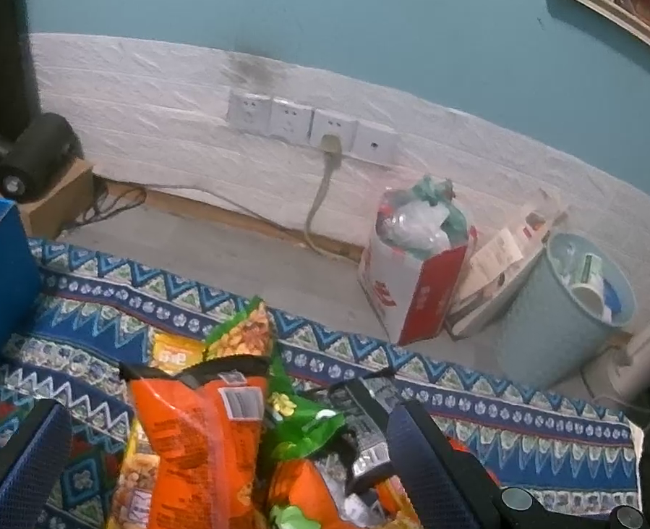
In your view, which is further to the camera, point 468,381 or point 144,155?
point 144,155

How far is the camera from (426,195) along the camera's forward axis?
805 millimetres

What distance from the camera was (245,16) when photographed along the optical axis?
71.9cm

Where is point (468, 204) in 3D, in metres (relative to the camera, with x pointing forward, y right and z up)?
(0.900, 0.305, 0.126)

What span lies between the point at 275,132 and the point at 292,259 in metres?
0.29

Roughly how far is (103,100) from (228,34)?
1.133 feet

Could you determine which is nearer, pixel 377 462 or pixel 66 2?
pixel 377 462

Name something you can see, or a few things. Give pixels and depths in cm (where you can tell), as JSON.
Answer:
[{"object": "white kettle", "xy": [648, 357]}, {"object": "orange packet", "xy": [200, 465], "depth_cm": 22.0}, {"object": "light blue waste bin", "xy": [569, 313], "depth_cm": 73.0}, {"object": "red-and-white bag", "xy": [417, 270], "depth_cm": 73.2}]

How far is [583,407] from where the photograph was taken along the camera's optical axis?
40.4 cm

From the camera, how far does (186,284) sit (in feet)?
1.30

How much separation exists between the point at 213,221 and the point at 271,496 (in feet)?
2.78

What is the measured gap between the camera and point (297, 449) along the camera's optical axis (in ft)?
0.97

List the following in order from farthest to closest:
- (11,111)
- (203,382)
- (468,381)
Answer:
(11,111), (468,381), (203,382)

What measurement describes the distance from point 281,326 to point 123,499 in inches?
7.93

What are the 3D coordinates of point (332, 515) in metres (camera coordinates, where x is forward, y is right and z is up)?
(0.267, 0.012, -0.167)

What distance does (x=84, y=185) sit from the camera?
3.095 feet

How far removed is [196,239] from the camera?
98.9cm

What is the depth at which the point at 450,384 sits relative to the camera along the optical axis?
0.39 m
